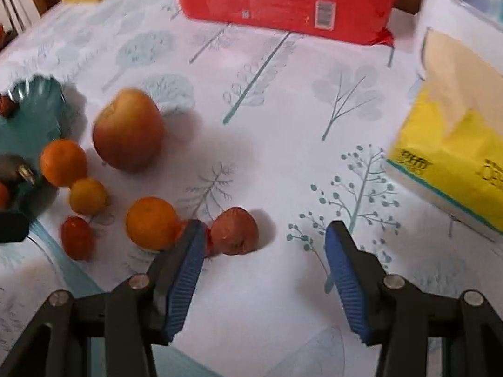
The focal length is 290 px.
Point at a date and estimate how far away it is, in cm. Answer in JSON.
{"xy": [235, 231], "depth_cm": 17.8}
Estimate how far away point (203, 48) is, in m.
0.33
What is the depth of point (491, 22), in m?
0.17
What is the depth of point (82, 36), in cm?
38.5
